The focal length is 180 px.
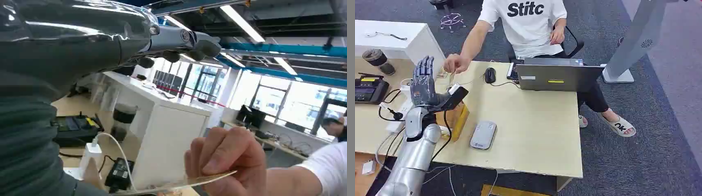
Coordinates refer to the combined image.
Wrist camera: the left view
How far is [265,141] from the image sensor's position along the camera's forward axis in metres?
1.854

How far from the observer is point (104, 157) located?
504 millimetres
